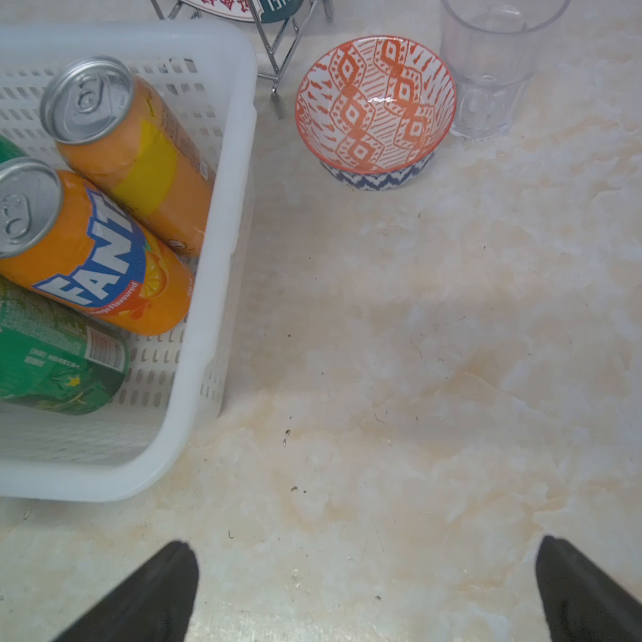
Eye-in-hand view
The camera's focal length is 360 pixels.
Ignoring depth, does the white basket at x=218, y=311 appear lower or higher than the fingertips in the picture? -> In the picture, the white basket at x=218, y=311 appears higher than the fingertips.
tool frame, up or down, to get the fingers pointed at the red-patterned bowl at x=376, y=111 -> The gripper should go up.
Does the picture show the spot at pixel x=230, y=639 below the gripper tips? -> Yes.
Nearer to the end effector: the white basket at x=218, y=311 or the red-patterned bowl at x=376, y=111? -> That's the white basket.
